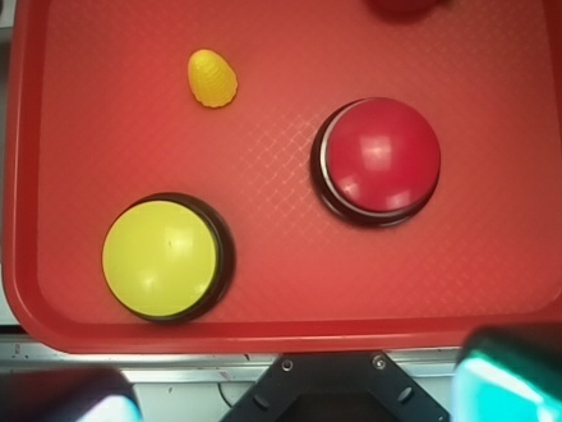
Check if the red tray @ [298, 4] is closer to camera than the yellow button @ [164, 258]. No.
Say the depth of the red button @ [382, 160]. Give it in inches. 10.2 in.
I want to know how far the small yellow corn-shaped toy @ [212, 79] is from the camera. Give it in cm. 27.6 cm.
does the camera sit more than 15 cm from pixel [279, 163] Yes.
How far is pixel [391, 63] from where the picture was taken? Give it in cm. 30.6 cm.
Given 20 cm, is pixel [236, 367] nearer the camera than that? No.
